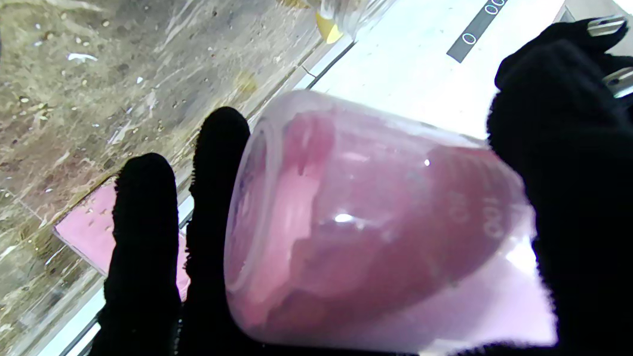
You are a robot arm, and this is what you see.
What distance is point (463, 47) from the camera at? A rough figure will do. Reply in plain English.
I'd estimate 69 cm.

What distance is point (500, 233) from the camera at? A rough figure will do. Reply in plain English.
I'd estimate 7 cm.

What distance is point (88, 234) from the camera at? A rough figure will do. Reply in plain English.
I'd estimate 22 cm.

